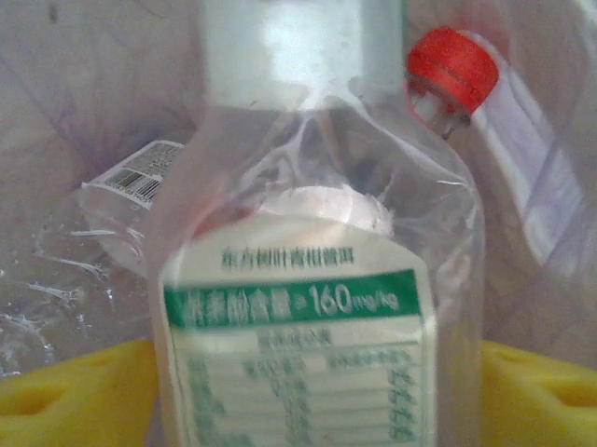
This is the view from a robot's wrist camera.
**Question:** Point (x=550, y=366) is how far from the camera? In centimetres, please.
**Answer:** 7.5

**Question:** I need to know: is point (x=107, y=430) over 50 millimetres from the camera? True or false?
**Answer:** true

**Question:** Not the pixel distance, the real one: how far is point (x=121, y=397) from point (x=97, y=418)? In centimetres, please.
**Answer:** 0.9

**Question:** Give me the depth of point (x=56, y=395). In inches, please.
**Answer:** 2.8

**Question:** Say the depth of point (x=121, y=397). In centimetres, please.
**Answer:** 7.8

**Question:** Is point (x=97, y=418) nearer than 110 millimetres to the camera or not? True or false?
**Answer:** true

